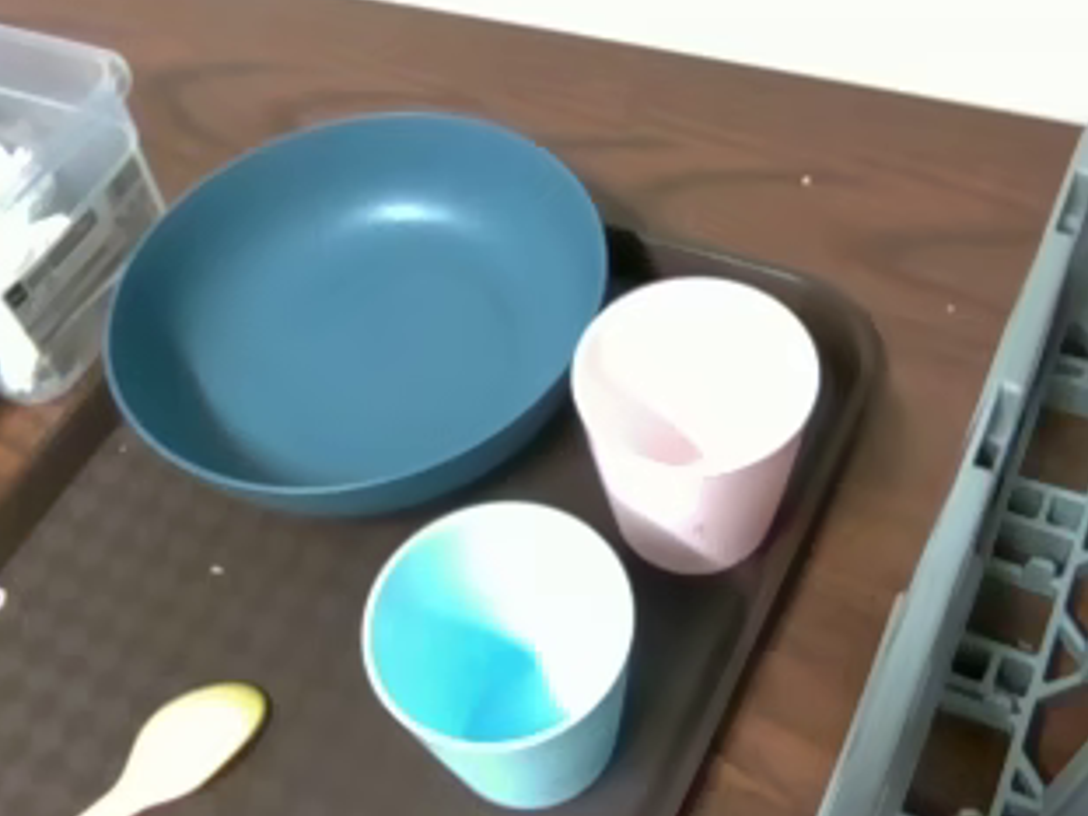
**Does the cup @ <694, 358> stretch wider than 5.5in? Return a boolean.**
false

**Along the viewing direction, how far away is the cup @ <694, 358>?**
about 37.9cm

